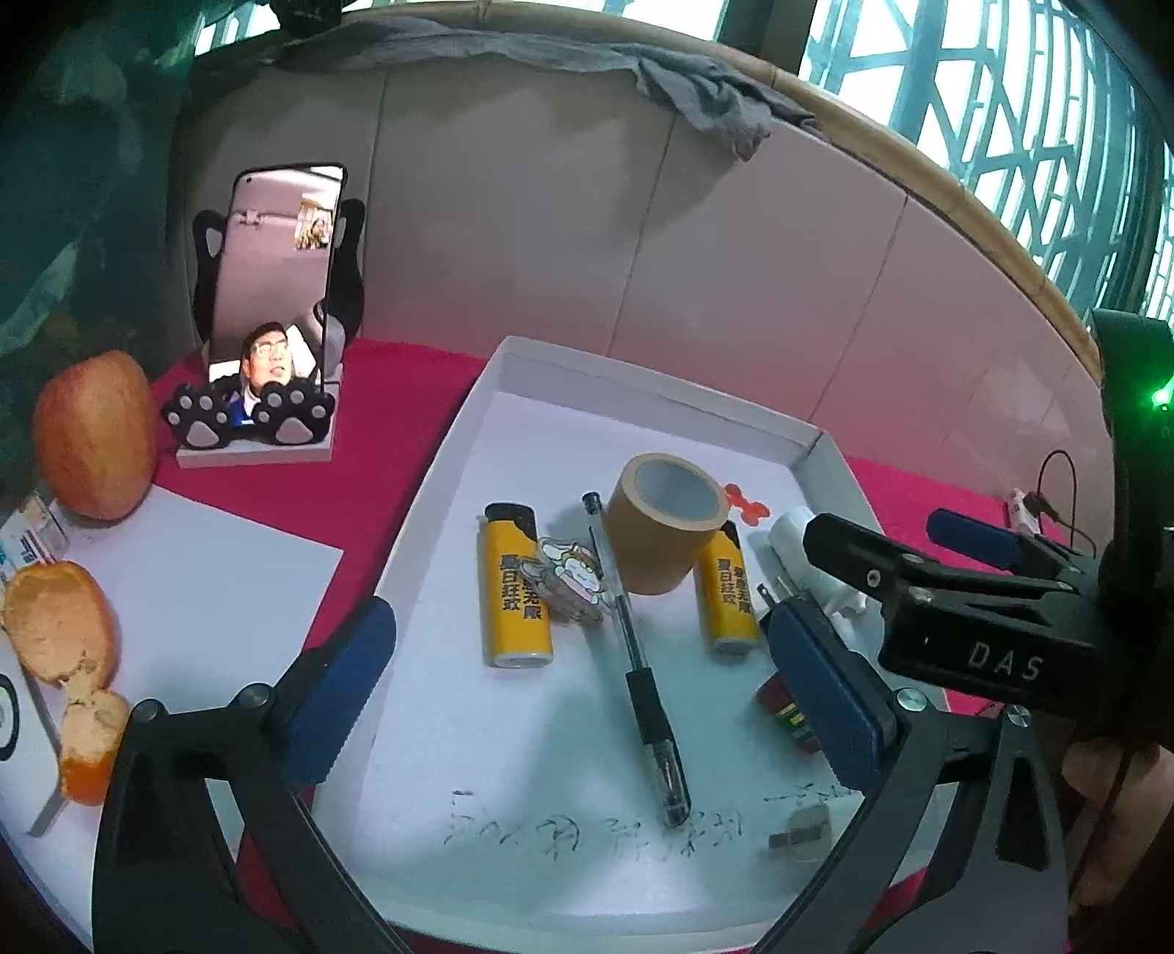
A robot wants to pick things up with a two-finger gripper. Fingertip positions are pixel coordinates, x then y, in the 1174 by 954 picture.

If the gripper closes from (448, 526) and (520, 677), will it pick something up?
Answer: No

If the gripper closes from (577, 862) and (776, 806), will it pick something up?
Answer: No

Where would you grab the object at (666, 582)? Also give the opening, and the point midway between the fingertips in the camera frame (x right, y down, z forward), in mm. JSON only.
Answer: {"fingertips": [[557, 524], [720, 538]], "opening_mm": 85, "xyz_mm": [30, 24, 214]}

